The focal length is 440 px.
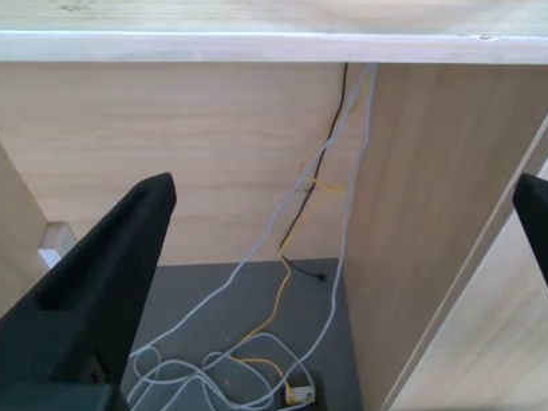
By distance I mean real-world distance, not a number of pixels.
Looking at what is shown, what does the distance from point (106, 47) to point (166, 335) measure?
100.3cm

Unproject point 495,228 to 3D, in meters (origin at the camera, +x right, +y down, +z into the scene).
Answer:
(0.211, 0.022, 0.403)

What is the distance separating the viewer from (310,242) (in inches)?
47.02

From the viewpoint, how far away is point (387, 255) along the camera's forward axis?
77.8 centimetres

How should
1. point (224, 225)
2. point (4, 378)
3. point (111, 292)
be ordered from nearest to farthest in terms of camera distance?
point (4, 378) < point (111, 292) < point (224, 225)

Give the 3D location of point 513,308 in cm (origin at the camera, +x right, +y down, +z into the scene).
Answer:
(29.3, 12.7, 51.4)

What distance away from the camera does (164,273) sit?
4.115 feet

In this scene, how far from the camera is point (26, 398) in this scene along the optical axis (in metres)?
0.066

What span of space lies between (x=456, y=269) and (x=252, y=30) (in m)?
0.374

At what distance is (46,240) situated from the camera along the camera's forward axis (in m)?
1.080

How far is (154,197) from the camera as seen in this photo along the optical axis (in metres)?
0.115

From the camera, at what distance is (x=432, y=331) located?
57.8 centimetres

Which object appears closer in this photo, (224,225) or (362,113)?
(362,113)

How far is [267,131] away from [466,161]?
0.522m

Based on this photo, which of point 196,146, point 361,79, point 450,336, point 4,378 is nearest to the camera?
point 4,378

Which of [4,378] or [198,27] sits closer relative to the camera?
[4,378]

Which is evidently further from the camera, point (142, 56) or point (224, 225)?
point (224, 225)

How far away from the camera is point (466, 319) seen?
1.739 ft

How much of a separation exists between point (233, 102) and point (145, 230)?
791mm

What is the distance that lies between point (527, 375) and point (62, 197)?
101.9 cm

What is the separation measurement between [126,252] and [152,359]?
1.108 meters

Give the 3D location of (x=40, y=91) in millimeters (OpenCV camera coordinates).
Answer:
(-424, -209, 850)

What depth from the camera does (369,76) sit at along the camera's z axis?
2.652 ft
